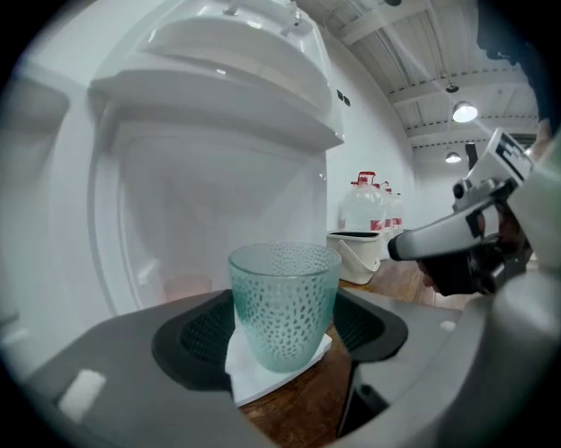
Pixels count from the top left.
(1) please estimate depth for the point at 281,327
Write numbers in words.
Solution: Six centimetres.
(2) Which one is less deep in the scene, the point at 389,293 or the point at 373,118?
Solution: The point at 389,293.
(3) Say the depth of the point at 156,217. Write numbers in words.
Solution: Twenty centimetres.
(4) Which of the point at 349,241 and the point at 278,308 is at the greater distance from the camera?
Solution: The point at 349,241.
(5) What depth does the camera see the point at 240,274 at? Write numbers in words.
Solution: Seven centimetres.
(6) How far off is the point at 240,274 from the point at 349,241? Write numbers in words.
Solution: Fifty-three centimetres.
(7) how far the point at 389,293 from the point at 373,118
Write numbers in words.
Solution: Two hundred eleven centimetres.
